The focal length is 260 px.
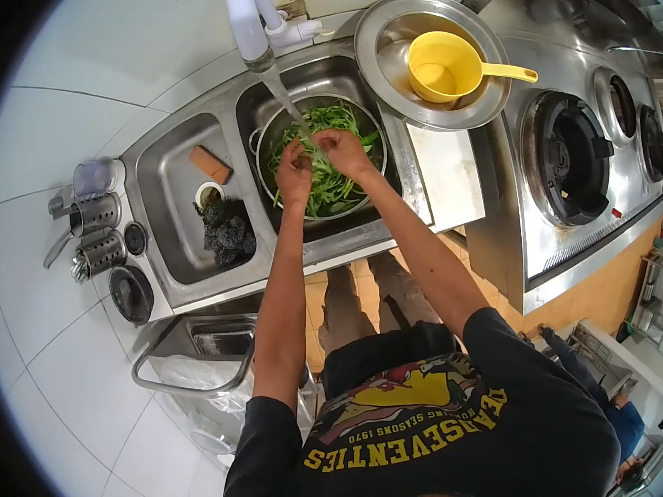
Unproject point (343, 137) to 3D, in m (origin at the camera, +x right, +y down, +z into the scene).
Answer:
(0.016, -0.186, 0.399)

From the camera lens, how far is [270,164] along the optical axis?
0.629 m

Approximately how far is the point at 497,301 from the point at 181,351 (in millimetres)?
1727

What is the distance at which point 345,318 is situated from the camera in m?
0.701

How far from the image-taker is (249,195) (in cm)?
56.1

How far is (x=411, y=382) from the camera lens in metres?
0.304

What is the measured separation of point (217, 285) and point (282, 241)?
343mm

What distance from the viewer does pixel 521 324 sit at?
1340 millimetres

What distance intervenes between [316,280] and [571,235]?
1.242m

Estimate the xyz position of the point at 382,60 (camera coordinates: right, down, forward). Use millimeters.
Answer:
(100, -427, 453)

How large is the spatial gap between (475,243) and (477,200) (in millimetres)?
256

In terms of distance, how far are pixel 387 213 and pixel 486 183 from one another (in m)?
0.368

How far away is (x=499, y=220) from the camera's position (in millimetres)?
544

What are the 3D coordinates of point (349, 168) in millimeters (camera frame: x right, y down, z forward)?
(27, -126, 386)

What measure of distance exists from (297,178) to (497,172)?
0.458 metres

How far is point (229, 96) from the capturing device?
1.596 feet

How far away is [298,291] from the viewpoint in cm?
38.0

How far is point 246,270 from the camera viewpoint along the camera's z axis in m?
0.625
